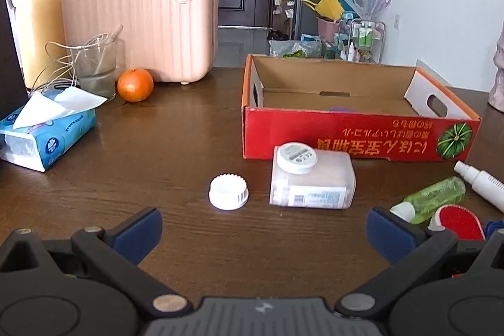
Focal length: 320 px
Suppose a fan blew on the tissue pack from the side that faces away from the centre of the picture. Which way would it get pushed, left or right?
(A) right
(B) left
A
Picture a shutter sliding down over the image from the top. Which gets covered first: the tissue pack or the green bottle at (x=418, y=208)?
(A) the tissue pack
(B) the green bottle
A
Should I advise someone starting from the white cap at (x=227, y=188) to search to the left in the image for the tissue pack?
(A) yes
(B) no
A
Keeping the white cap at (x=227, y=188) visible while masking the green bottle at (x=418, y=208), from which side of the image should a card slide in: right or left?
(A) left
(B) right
B
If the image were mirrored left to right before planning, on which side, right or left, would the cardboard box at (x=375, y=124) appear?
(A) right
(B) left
B
